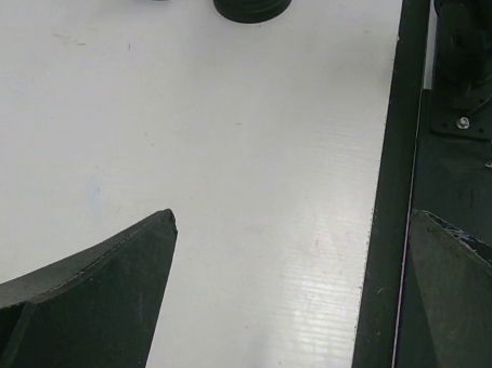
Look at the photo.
**find the forward offset of the black strip at (372, 367) from the fingertips along the gripper's axis**
The fingertips would come level with the black strip at (372, 367) after a forward move of 0.9 in.

**Do I correct left or right to get aligned with the black strip at (372, 367)?**
From the hand's current position, the black strip at (372, 367) is to the right.

